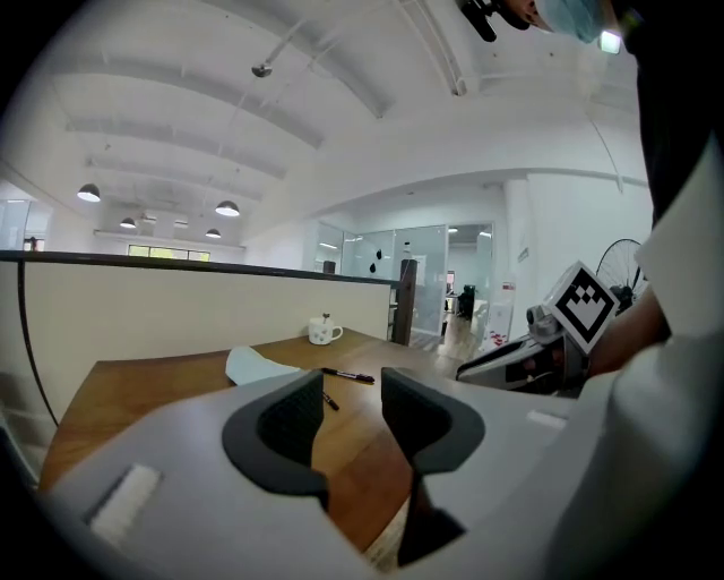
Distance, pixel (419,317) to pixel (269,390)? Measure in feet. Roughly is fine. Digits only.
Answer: 13
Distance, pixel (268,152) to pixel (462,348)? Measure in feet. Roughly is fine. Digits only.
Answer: 18
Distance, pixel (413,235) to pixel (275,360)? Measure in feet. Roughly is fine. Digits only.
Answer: 13
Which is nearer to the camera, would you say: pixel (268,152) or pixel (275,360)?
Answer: pixel (275,360)
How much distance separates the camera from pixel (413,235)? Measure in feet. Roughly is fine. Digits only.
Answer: 13
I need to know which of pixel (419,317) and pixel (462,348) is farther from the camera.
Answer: pixel (419,317)
